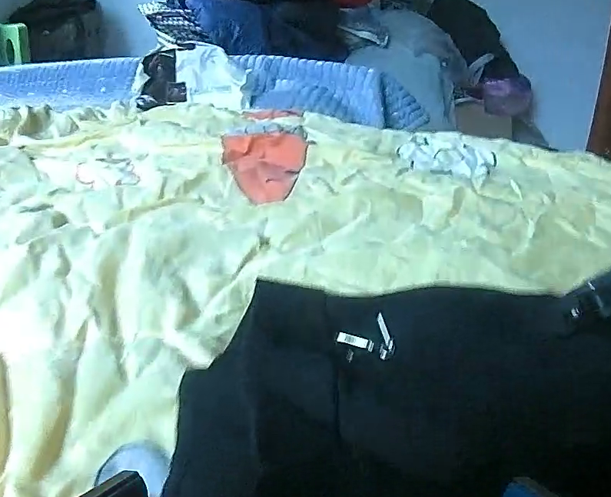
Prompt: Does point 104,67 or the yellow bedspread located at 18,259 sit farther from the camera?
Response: point 104,67

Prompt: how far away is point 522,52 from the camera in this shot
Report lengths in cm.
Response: 214.9 cm

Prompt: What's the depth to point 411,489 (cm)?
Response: 19.0 cm

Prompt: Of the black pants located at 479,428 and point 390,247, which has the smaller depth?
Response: the black pants located at 479,428

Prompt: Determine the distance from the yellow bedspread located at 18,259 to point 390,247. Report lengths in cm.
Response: 25.1 cm

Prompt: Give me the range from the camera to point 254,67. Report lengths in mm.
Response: 944 mm

